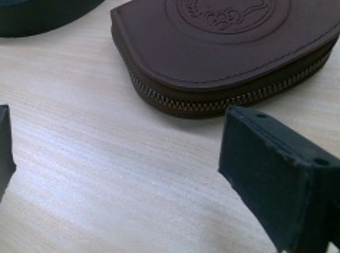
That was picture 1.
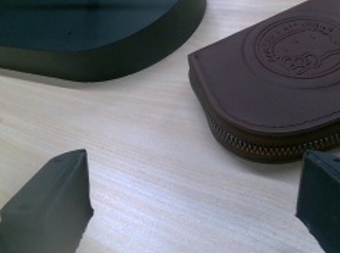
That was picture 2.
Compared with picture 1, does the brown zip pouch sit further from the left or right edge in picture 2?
left
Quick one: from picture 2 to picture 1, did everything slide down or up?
up
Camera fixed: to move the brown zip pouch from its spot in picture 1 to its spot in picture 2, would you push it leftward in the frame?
no
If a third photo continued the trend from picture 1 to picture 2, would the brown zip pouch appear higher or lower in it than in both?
lower
